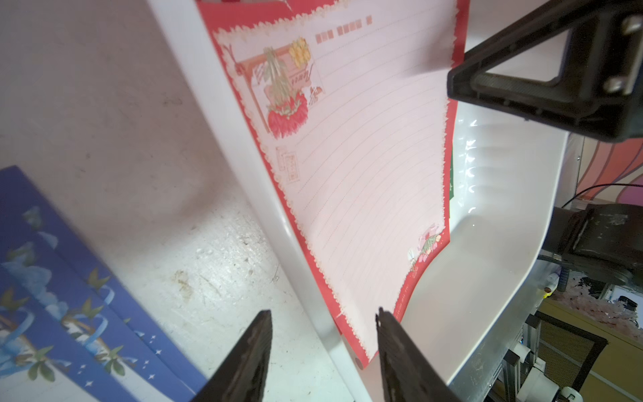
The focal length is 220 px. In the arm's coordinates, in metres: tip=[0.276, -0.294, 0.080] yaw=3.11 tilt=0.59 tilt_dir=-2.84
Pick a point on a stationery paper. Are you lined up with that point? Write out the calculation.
Stationery paper: at (338, 70)
Going straight down, the gripper lands at: (323, 324)
Error right in the image ≈ 0.038 m
Error up in the image ≈ 0.102 m
Image right, in the arm's axes = (cos(yaw), sin(yaw)) = (cos(3.11), sin(3.11)) = (-1.000, 0.032)
Image up, in the arm's axes = (-sin(yaw), cos(yaw)) = (-0.032, -1.000)
Move = error right × image right + error up × image up = 0.038 × (-1.000, 0.032) + 0.102 × (-0.032, -1.000) = (-0.041, -0.101) m
Target = tip + move = (0.276, -0.294) + (-0.041, -0.101) = (0.235, -0.395) m
Length of the move = √((-0.041)² + (-0.101)²) = 0.109 m
Lined up (within 0.02 m)? 0.109 ≥ 0.02, so no
